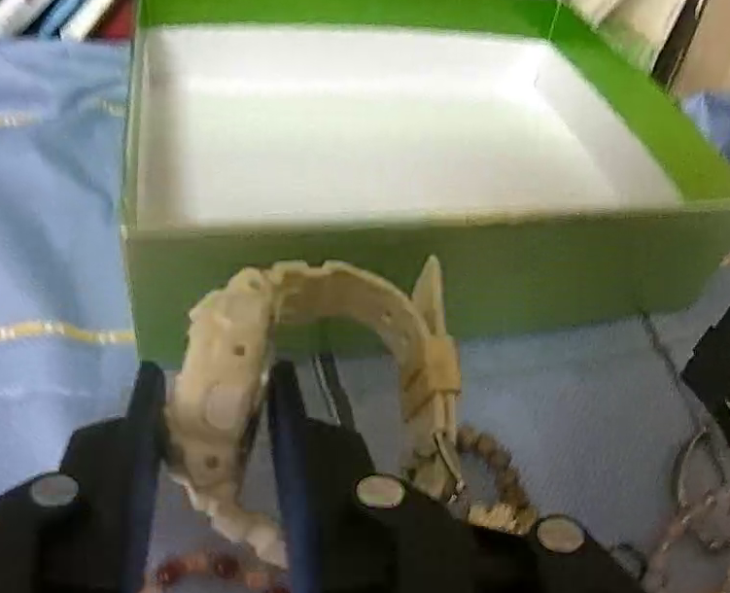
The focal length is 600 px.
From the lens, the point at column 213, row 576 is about 6.8 inches away.
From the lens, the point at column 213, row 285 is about 7.2 inches away.
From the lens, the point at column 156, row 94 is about 12.5 inches away.
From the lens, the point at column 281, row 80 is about 13.6 inches away.
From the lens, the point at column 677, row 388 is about 10.3 inches away.
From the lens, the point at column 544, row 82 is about 15.5 inches away.
